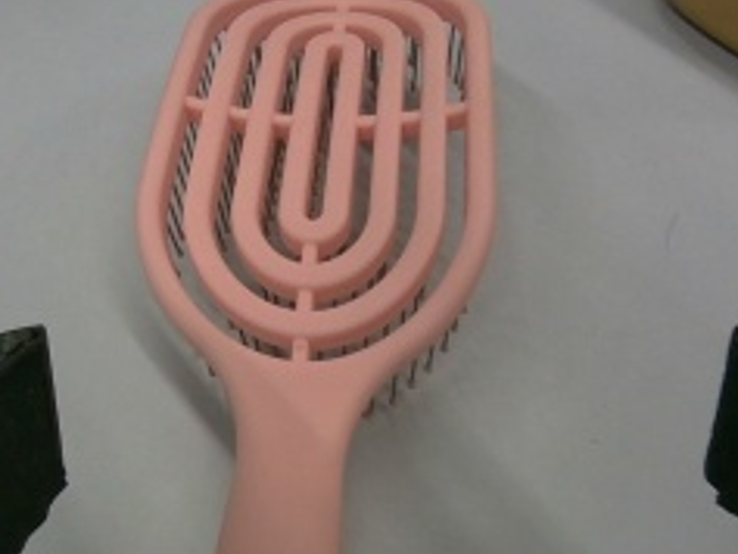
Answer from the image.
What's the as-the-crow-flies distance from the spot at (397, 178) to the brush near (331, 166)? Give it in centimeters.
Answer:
1.4 cm
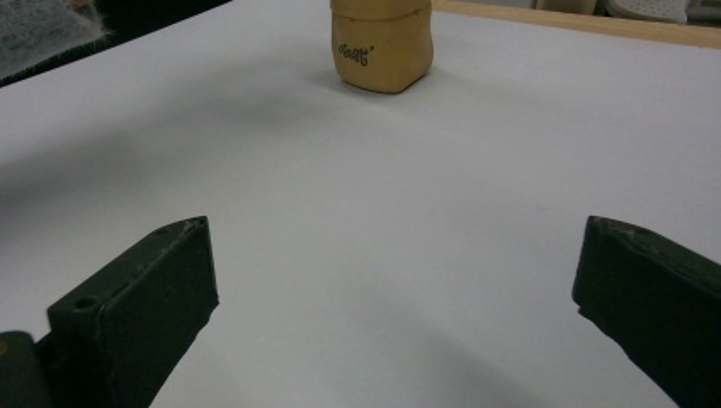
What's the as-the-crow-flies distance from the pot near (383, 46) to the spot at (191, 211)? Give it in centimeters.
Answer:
17.7 cm
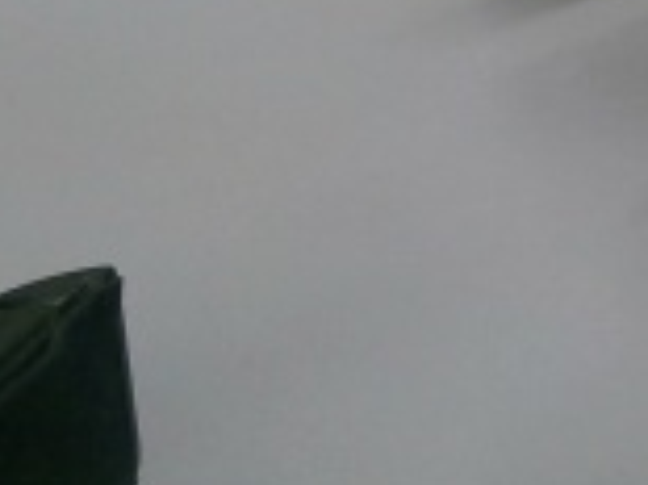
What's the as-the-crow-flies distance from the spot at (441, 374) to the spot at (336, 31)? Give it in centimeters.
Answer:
13.8 cm
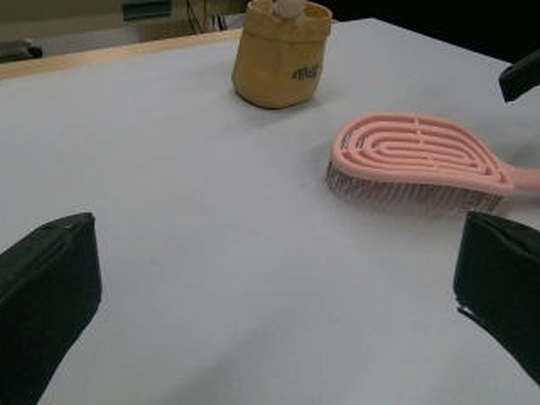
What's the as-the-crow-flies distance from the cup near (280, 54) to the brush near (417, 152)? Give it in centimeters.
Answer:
13.9 cm
